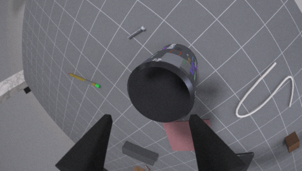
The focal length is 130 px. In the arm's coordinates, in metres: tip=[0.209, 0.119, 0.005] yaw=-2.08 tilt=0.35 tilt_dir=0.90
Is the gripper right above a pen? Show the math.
Pen: pixel (85, 80)
Where the gripper would land: (161, 98)
Offset right in the image: about -0.232 m
Offset up in the image: about -0.065 m, after correcting for the viewing angle (in raw pixels, the point is above the landing spot)
Image right, in the arm's axes = (cos(yaw), sin(yaw)) = (cos(-2.08), sin(-2.08)) = (-0.487, -0.873)
Image up, in the arm's axes = (-sin(yaw), cos(yaw)) = (0.873, -0.487)
Move = offset right * image right + offset up * image up = -0.232 * (-0.487, -0.873) + (-0.065) * (0.873, -0.487) = (0.056, 0.234) m
Target = tip + move = (0.209, 0.119) + (0.056, 0.234) = (0.265, 0.353) m
Length of the move = sqrt(0.056^2 + 0.234^2) = 0.241 m
Lined up (within 0.02 m)? 0.241 >= 0.02, so no
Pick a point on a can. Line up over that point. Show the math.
Can: pixel (165, 84)
Where the gripper would land: (161, 98)
Offset right in the image: about 0.003 m
Offset up in the image: about 0.017 m
Image right, in the arm's axes = (cos(yaw), sin(yaw)) = (cos(-2.08), sin(-2.08)) = (-0.487, -0.873)
Image up, in the arm's axes = (-sin(yaw), cos(yaw)) = (0.873, -0.487)
Move = offset right * image right + offset up * image up = 0.003 * (-0.487, -0.873) + 0.017 * (0.873, -0.487) = (0.013, -0.011) m
Target = tip + move = (0.209, 0.119) + (0.013, -0.011) = (0.222, 0.108) m
Length of the move = sqrt(0.013^2 + (-0.011)^2) = 0.017 m
Lined up before moving (within 0.02 m)? 0.017 < 0.02, so yes
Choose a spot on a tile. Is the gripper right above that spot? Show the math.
Tile: pixel (181, 135)
Where the gripper would land: (161, 98)
Offset right in the image: about 0.026 m
Offset up in the image: about -0.168 m
Image right, in the arm's axes = (cos(yaw), sin(yaw)) = (cos(-2.08), sin(-2.08)) = (-0.487, -0.873)
Image up, in the arm's axes = (-sin(yaw), cos(yaw)) = (0.873, -0.487)
Move = offset right * image right + offset up * image up = 0.026 * (-0.487, -0.873) + (-0.168) * (0.873, -0.487) = (-0.159, 0.059) m
Target = tip + move = (0.209, 0.119) + (-0.159, 0.059) = (0.050, 0.178) m
Length of the move = sqrt((-0.159)^2 + 0.059^2) = 0.170 m
Lined up (within 0.02 m)? 0.170 >= 0.02, so no
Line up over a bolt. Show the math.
Bolt: pixel (136, 32)
Where the gripper would land: (161, 98)
Offset right in the image: about -0.075 m
Offset up in the image: about 0.053 m
Image right, in the arm's axes = (cos(yaw), sin(yaw)) = (cos(-2.08), sin(-2.08)) = (-0.487, -0.873)
Image up, in the arm's axes = (-sin(yaw), cos(yaw)) = (0.873, -0.487)
Move = offset right * image right + offset up * image up = -0.075 * (-0.487, -0.873) + 0.053 * (0.873, -0.487) = (0.083, 0.040) m
Target = tip + move = (0.209, 0.119) + (0.083, 0.040) = (0.292, 0.159) m
Length of the move = sqrt(0.083^2 + 0.040^2) = 0.092 m
Lined up before moving (within 0.02 m)? 0.092 >= 0.02, so no
